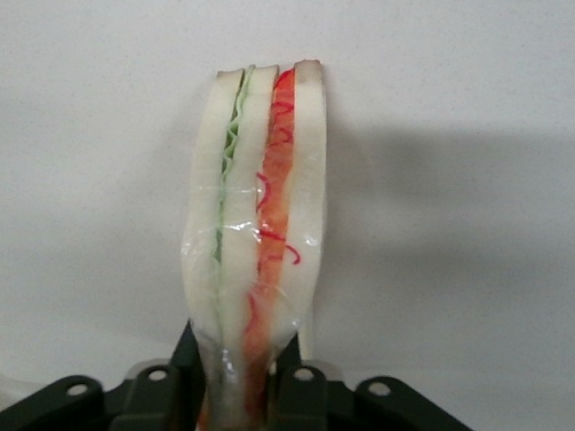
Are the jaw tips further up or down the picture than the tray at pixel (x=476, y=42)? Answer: down
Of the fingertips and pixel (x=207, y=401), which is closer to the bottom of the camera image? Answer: pixel (x=207, y=401)
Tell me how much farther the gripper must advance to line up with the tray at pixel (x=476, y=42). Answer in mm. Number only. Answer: 39
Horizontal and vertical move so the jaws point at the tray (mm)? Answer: 95 right, 112 up
